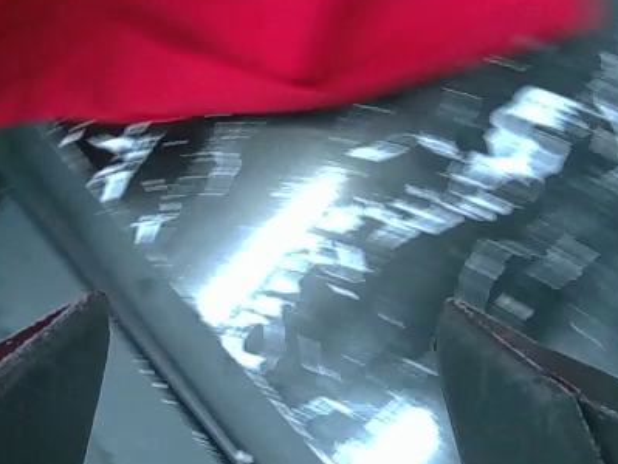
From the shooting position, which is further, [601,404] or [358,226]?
[358,226]

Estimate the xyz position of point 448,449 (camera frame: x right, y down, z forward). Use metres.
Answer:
(0.064, 0.101, 0.284)

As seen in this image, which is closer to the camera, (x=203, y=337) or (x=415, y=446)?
(x=415, y=446)

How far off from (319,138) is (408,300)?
95 millimetres

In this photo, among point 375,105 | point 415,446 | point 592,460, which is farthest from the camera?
point 375,105

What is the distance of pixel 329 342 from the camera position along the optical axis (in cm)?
30.5

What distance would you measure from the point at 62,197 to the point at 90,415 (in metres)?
0.25

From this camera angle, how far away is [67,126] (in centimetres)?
36.5

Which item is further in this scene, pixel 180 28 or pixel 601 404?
pixel 180 28

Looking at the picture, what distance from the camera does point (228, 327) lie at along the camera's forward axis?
12.61 inches

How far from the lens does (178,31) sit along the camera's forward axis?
30.3cm

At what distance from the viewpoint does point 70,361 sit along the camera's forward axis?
0.12 metres

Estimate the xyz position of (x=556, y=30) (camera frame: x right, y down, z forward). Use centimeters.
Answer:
(11.7, -9.6, 29.3)

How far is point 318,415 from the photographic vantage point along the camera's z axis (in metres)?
0.30

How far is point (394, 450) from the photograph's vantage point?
0.29 m

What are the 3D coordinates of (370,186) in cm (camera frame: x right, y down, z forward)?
(3.1, -2.3, 30.8)

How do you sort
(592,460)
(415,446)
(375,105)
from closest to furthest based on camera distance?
(592,460), (415,446), (375,105)

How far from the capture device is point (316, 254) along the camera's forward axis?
31.2 centimetres

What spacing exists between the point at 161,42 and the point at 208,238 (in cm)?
10.6

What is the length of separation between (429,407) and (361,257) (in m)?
0.08

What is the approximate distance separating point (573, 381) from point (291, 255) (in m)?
0.23

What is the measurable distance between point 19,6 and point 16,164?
138mm

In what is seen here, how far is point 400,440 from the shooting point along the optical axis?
0.953ft
